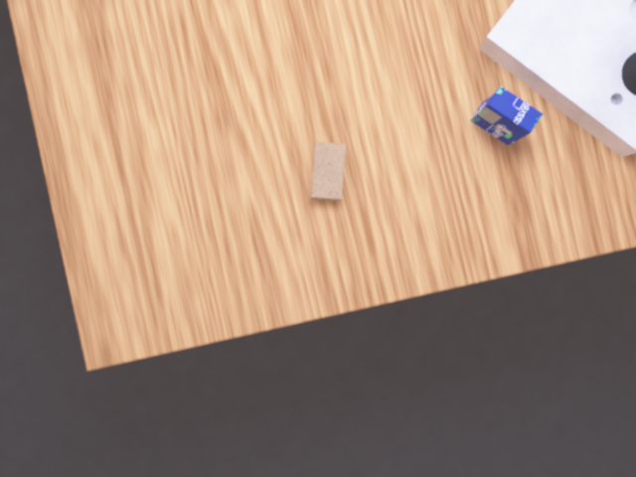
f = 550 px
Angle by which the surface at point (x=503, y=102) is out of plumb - 90°
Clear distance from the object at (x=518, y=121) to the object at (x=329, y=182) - 6in
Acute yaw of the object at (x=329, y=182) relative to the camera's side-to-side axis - 86°
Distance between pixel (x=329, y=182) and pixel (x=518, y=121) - 8in
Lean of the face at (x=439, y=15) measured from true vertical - 90°
